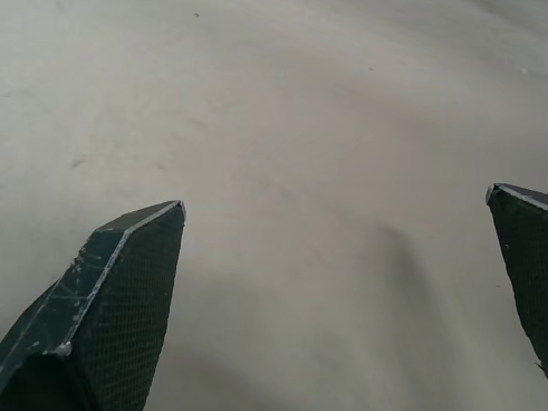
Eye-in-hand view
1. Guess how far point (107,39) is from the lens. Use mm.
162 mm from the camera.
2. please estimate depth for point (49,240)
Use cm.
Around 11.3 cm.
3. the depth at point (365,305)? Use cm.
About 11.5 cm from the camera.
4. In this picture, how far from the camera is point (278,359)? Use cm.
It's 10.4 cm away.
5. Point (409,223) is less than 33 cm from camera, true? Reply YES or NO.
YES.
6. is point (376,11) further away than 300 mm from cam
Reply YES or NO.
NO.
